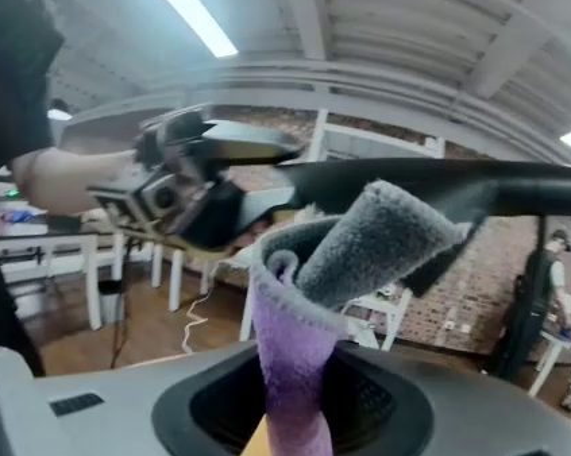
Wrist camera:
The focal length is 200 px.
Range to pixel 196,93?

8.6 feet

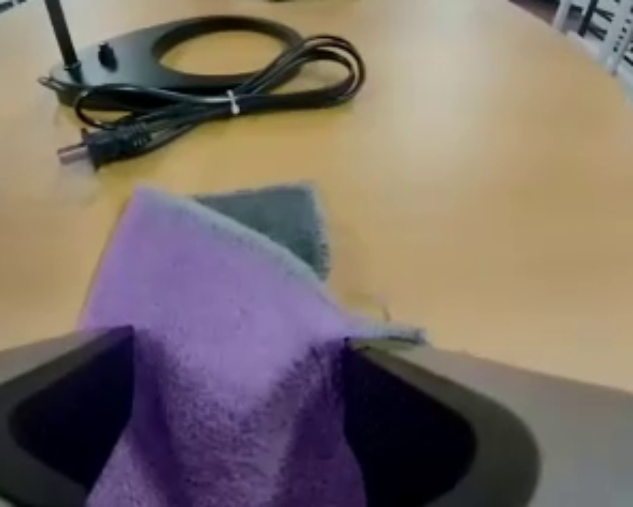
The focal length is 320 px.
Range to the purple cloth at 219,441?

0.3 feet

